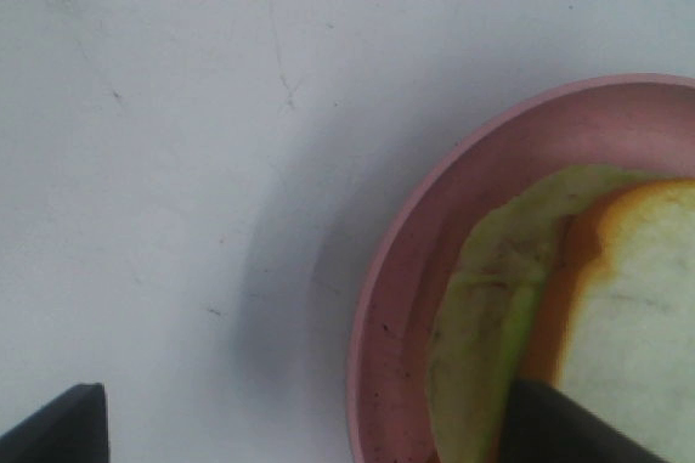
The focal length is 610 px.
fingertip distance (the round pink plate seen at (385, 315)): 10.7cm
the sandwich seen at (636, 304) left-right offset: 10.3cm to the right
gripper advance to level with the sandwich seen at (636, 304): 6.9cm
